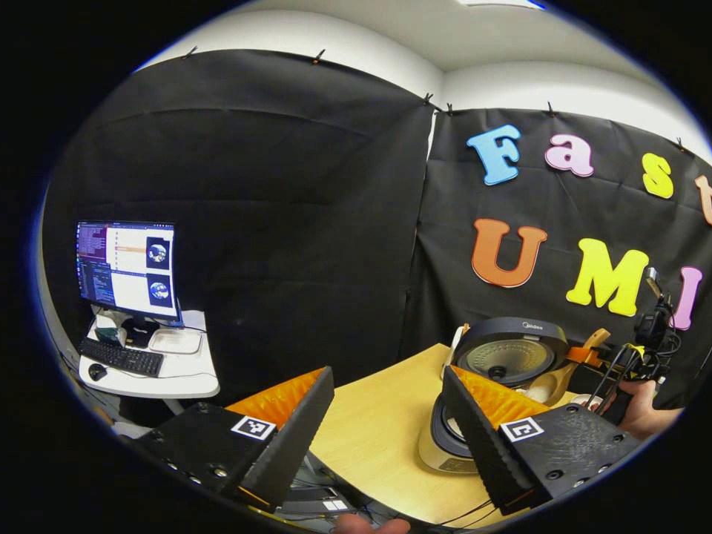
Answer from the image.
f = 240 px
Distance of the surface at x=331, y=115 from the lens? I'd estimate 72.8cm.
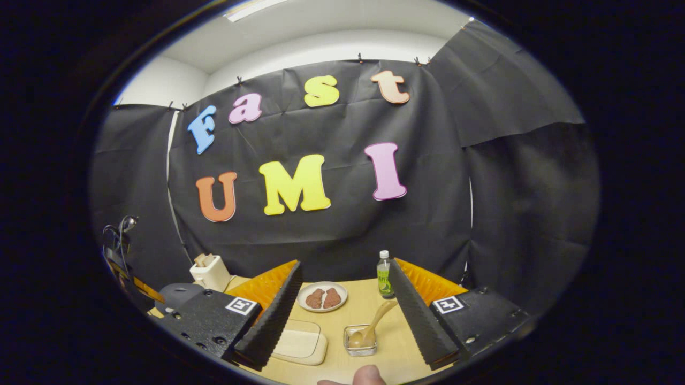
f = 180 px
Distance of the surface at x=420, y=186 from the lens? I'd estimate 79.1cm.
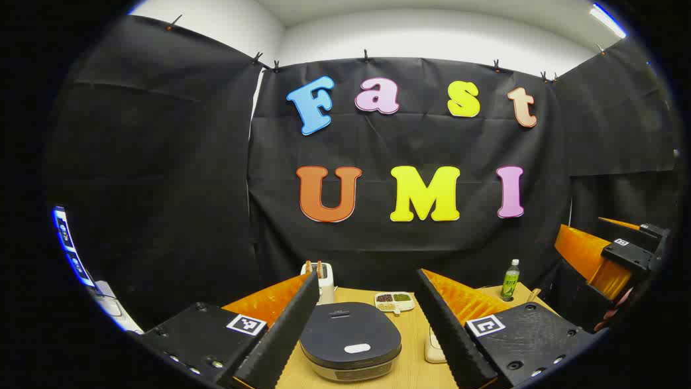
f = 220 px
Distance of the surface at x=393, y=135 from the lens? I'd estimate 92.3cm.
